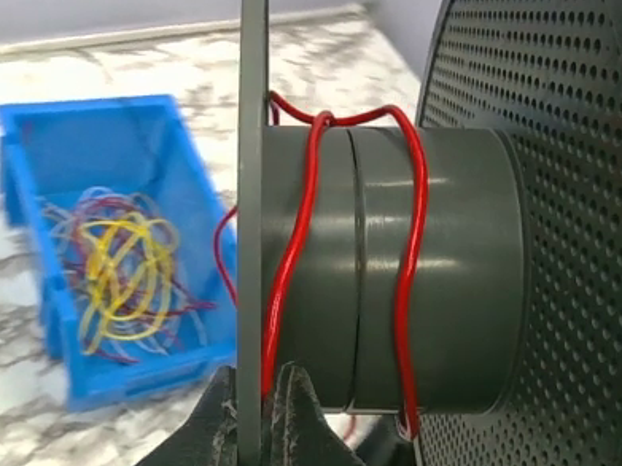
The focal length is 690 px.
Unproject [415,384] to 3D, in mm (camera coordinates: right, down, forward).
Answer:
(25, 36, 161)

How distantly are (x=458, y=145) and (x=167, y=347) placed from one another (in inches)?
18.76

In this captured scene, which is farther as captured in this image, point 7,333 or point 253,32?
point 7,333

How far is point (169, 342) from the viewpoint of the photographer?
604mm

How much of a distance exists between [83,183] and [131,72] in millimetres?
197

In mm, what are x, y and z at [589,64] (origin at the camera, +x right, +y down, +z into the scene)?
(52, -31, 132)

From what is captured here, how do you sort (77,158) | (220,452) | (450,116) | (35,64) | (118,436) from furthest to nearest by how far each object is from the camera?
(35,64) > (77,158) > (118,436) > (450,116) > (220,452)

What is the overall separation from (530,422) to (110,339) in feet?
1.62

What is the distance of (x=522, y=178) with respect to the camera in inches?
6.18

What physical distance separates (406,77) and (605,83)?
0.88 metres

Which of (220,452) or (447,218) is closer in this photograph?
(220,452)

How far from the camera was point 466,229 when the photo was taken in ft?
0.51

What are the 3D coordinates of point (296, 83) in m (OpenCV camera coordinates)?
(-0.018, -0.186, 0.887)

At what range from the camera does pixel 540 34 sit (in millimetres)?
154

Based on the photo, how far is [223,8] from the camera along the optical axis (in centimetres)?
90.2

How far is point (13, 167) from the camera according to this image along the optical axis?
1.756ft

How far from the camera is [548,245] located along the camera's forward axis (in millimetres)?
142

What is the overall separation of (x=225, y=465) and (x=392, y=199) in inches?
3.29

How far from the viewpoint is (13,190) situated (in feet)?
1.88

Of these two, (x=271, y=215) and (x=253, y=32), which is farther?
(x=271, y=215)

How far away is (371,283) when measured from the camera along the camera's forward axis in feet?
0.50

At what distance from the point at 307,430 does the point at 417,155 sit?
0.264ft

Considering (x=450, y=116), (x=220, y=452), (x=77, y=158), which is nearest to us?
(x=220, y=452)
